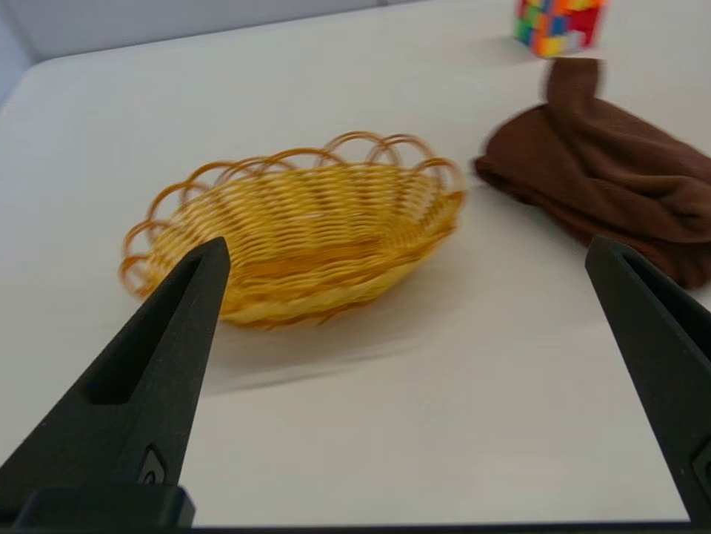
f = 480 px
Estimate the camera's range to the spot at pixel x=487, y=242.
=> roughly 29.7 cm
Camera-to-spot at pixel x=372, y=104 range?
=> roughly 41.7 cm
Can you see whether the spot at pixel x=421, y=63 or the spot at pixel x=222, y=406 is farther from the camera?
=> the spot at pixel x=421, y=63
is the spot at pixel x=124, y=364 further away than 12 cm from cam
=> no
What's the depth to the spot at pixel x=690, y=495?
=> roughly 7.9 cm
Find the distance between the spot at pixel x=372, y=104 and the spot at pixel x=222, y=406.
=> roughly 28.5 cm
